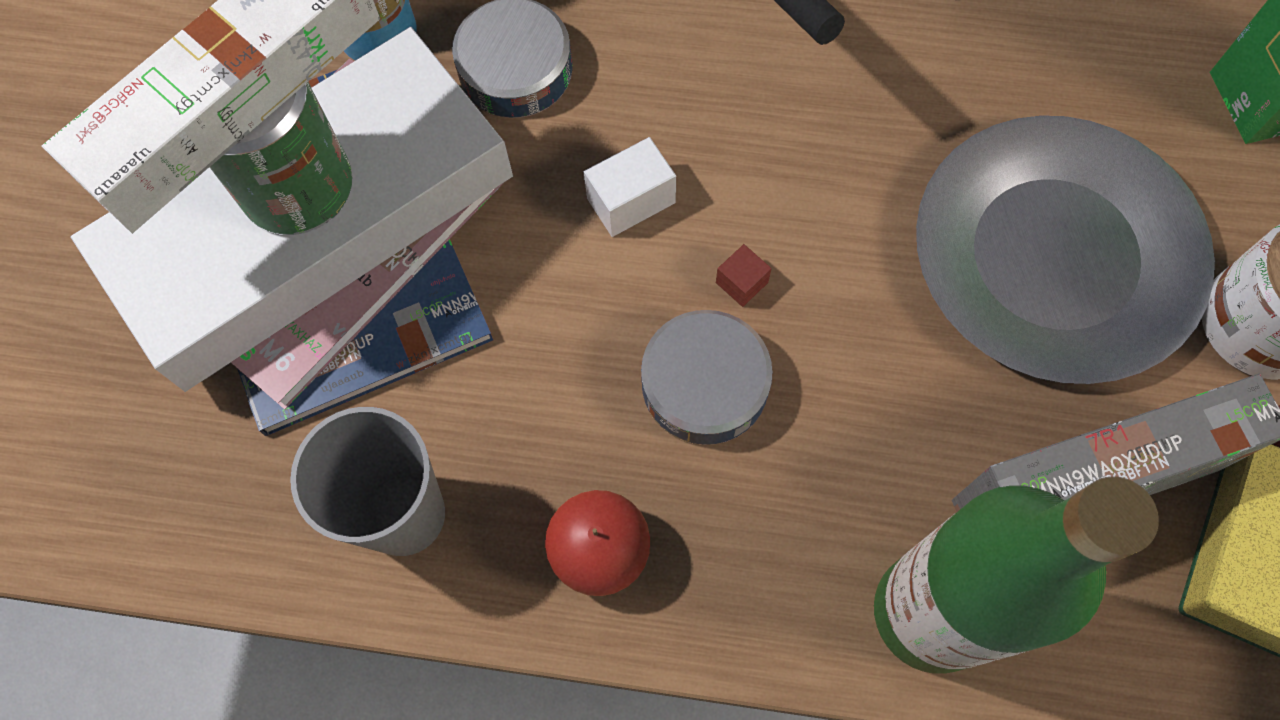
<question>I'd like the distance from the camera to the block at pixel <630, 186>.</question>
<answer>76.6 cm.</answer>
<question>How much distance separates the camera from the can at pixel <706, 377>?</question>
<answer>72.7 cm.</answer>
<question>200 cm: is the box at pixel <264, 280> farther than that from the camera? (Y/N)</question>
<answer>N.</answer>
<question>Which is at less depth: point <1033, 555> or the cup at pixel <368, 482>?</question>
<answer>Point <1033, 555>.</answer>
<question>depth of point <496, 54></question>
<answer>81.0 cm.</answer>
